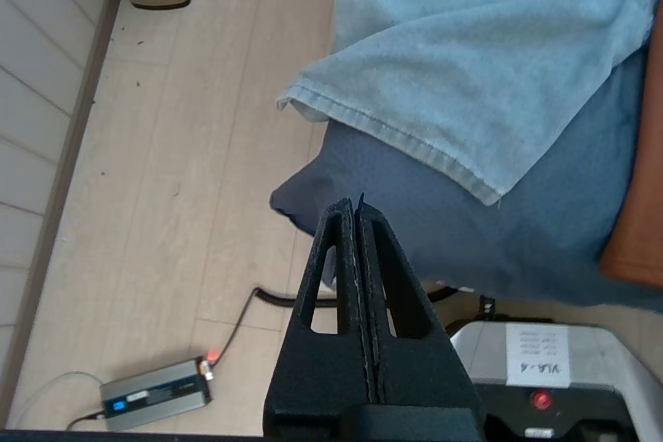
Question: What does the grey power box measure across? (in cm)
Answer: 11.0 cm

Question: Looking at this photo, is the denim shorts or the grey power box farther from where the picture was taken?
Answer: the grey power box

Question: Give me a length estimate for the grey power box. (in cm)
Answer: 24.4 cm

